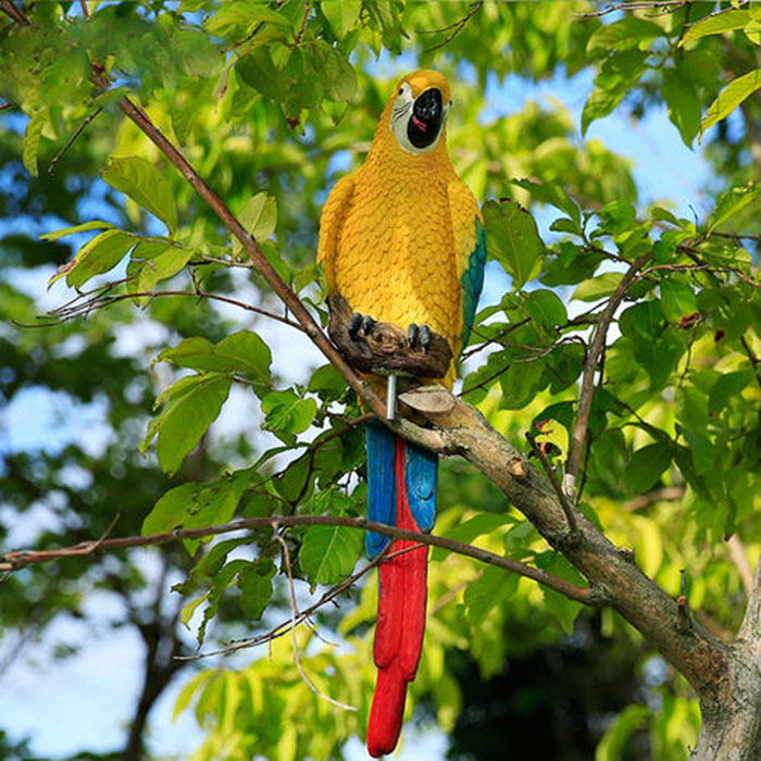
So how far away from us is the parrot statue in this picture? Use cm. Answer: Somewhere near 105 centimetres.
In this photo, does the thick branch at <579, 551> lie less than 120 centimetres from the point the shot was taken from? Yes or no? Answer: yes
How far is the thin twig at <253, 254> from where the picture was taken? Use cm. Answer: Approximately 97 centimetres.
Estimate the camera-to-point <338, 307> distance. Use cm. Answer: Its depth is about 104 centimetres.
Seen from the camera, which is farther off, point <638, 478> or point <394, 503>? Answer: Point <638, 478> is more distant.
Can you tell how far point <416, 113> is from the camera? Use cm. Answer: Depth: 107 centimetres.
